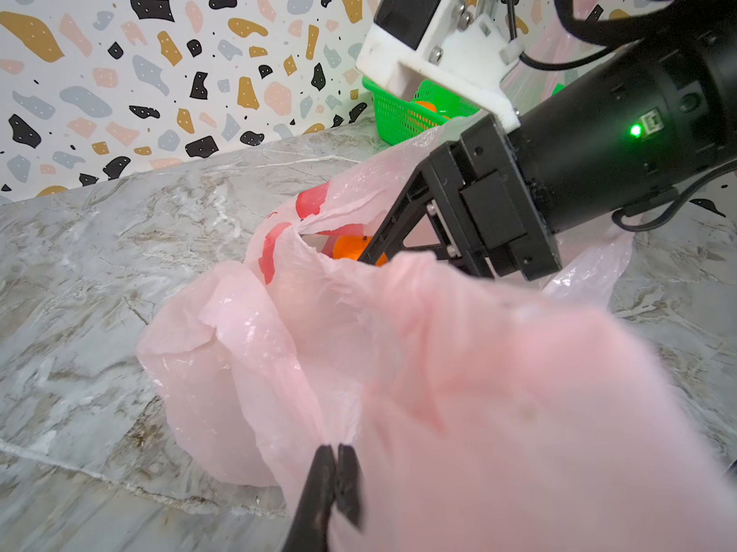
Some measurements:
What's the camera depth reading for the spot at pixel (62, 167)? No need to be exact. Answer in a sentence.

I'd estimate 467 mm.

What distance is the spot at pixel (534, 175) from the camera at? No need to be exact. Answer in a sentence.

It's roughly 140 mm from the lens.

From where this photo was taken, how far away is the spot at pixel (181, 196)? No need to be exact. Tell me briefly.

Approximately 457 mm.

is the spot at pixel (507, 65) behind the spot at pixel (137, 212) depth-wise
True or false?

false

Please tell me the depth of the spot at pixel (640, 196) as seen from the camera. No need to be exact. Answer in a sentence.

It's roughly 134 mm from the lens.

What is the distance between the camera and the spot at pixel (192, 249)? No need to be exact. Tell me briefly.

383 mm.

Can you estimate how far the spot at pixel (640, 196) is from the spot at pixel (137, 212)? No need to be exact. Tell me briefly.

Just about 535 mm.

